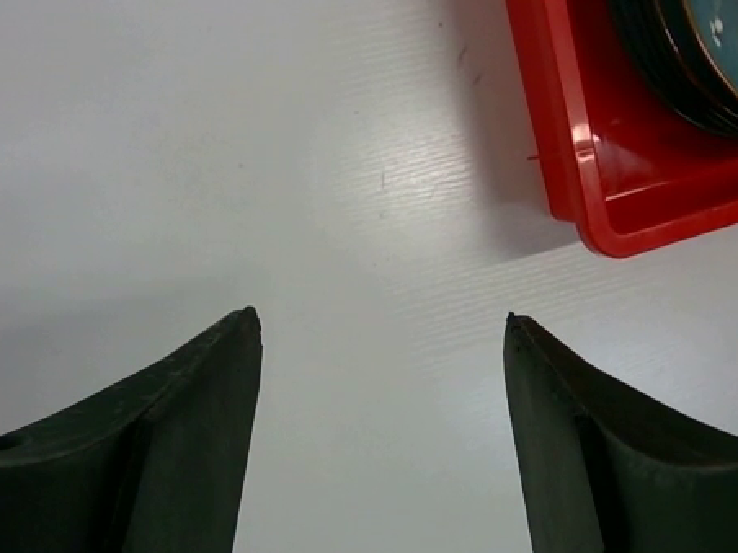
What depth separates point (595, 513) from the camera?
0.258 feet

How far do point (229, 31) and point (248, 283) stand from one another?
0.14 m

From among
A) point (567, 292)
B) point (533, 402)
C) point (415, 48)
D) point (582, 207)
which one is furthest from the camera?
point (567, 292)

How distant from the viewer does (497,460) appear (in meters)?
0.41

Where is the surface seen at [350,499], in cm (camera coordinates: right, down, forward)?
(-1.1, 13.4, 39.2)

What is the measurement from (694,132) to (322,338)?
271 millimetres

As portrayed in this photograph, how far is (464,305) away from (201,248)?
157mm

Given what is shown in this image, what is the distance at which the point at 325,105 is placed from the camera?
0.36 meters

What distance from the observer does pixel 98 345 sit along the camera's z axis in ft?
1.17

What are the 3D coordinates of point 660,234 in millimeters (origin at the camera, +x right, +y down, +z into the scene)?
(154, -22, 326)

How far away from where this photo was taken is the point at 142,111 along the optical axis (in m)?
0.35

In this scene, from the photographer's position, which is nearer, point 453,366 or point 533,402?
point 533,402

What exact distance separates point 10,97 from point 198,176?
9.9 cm

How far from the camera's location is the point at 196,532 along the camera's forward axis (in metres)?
0.11

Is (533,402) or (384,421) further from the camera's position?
(384,421)

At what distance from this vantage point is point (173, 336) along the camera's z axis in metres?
0.36

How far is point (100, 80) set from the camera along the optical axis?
341mm

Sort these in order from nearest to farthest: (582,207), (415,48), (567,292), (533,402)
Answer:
(533,402), (582,207), (415,48), (567,292)

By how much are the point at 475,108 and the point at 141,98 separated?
0.617ft

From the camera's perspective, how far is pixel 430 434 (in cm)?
39.6

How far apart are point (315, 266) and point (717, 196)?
239 millimetres

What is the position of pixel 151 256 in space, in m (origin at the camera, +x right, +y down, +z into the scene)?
(-0.118, -0.011, 0.356)
